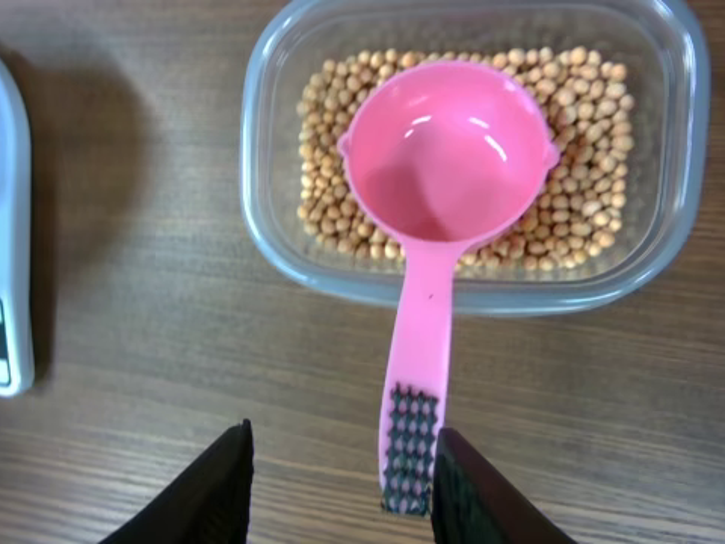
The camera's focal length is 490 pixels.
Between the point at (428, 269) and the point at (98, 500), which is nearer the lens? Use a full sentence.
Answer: The point at (98, 500) and the point at (428, 269) differ in depth, and the closer of them is the point at (428, 269).
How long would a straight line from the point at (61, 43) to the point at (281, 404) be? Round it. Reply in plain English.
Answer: Straight-line distance, the point at (61, 43) to the point at (281, 404): 10 inches.
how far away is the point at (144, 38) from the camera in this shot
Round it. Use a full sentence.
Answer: The picture puts the point at (144, 38) at a depth of 11 inches.
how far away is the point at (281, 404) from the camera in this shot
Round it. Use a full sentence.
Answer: The point at (281, 404) lies at roughly 10 inches from the camera.
